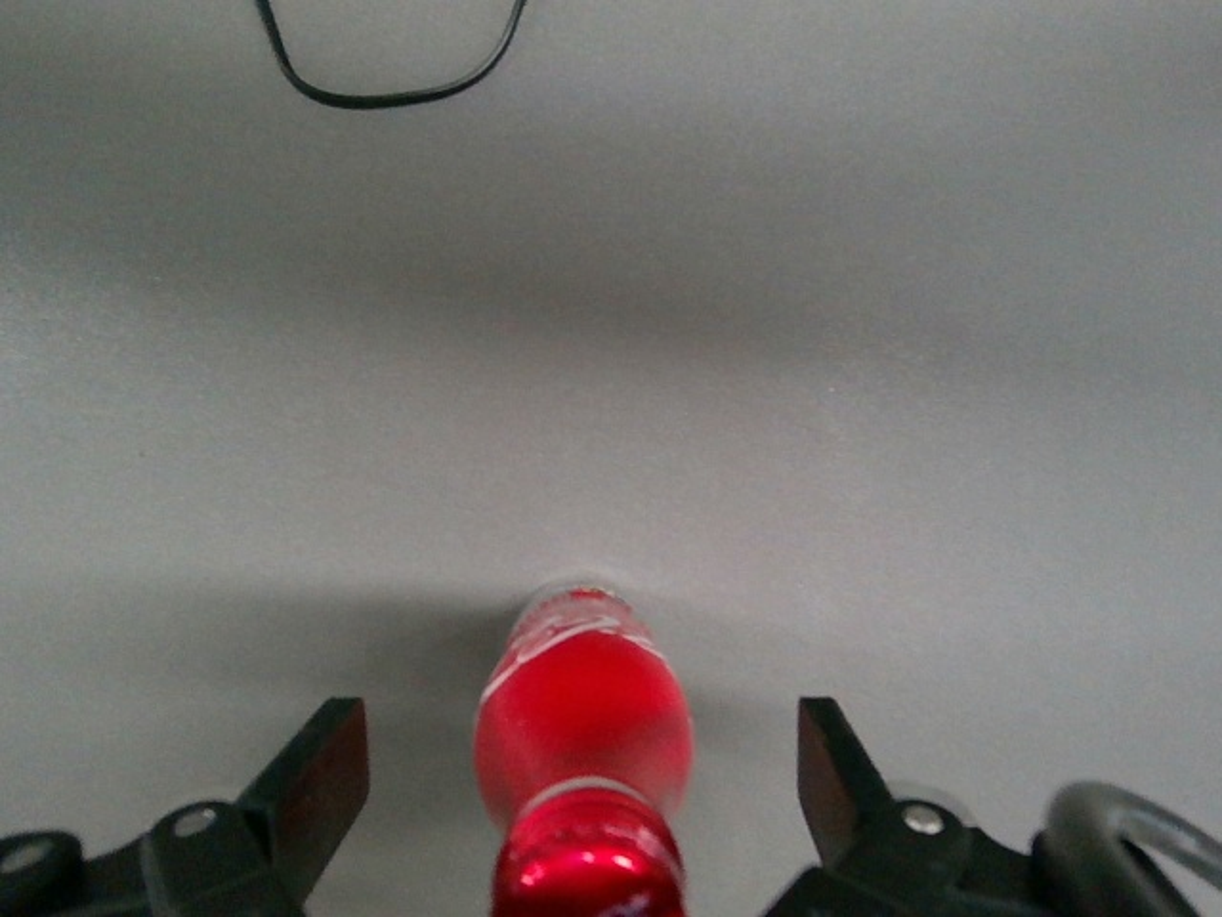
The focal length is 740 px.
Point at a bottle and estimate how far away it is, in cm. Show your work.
Pixel: (583, 721)
Edges: (476, 751), (692, 751)
Apparent size = 692 - 476 = 216 px
Real size: about 4.5 cm
Distance = focal length * real size / apparent size = 740 * 4.5 / 216 = 15.4 cm
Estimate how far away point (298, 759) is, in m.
0.115
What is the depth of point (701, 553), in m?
0.284
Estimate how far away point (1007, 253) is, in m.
0.303
